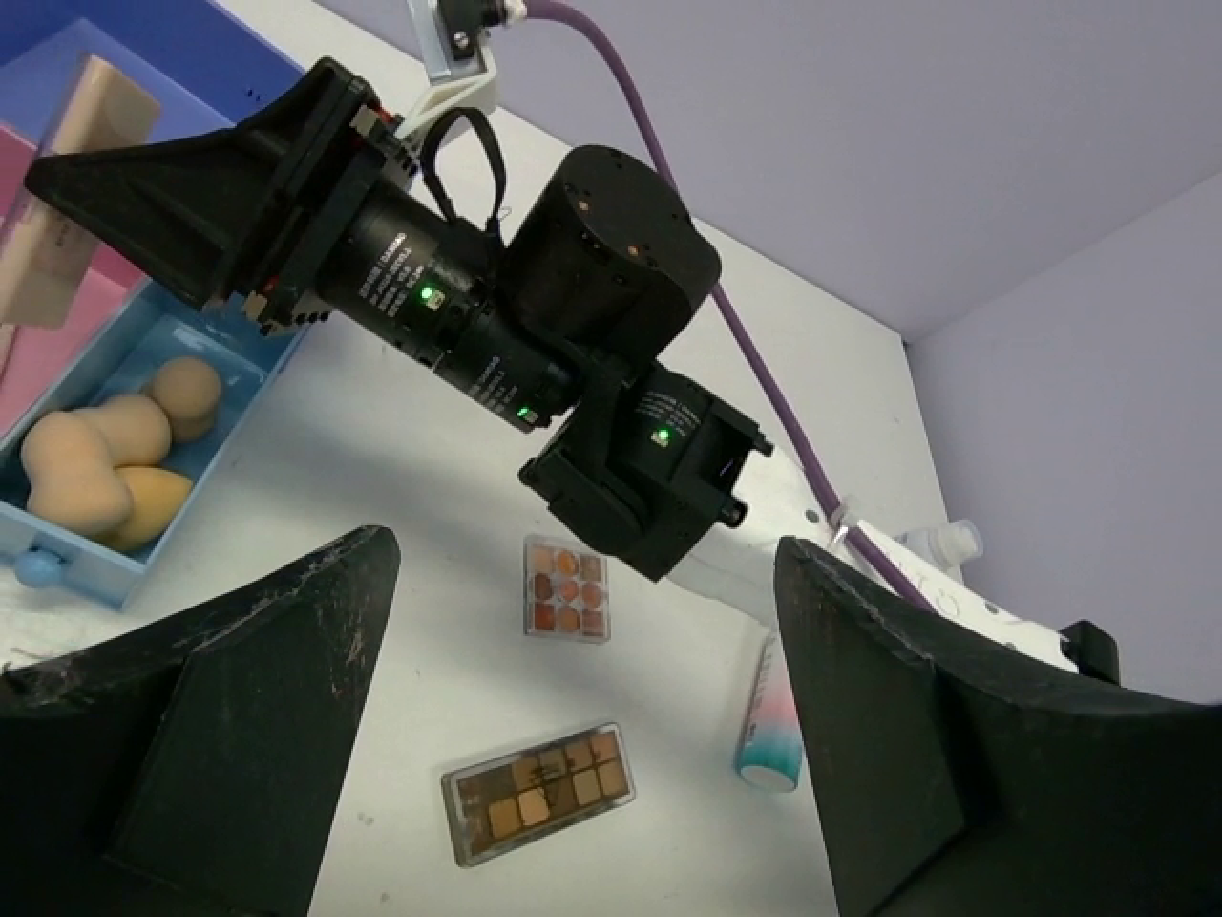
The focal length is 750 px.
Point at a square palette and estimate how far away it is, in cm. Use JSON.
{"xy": [566, 585], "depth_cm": 53.8}
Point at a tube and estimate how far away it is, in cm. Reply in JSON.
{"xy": [770, 736], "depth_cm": 56.1}
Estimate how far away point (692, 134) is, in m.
0.754
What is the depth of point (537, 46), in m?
0.664
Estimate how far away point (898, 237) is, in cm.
89.8
